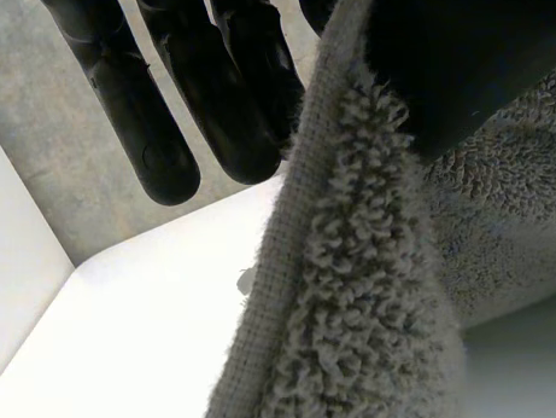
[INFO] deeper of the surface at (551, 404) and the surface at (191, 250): the surface at (191, 250)
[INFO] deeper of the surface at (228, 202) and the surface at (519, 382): the surface at (228, 202)
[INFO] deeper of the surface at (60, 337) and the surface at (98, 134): the surface at (98, 134)
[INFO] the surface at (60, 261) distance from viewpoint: 68.0cm
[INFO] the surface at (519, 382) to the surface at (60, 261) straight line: 62.0cm
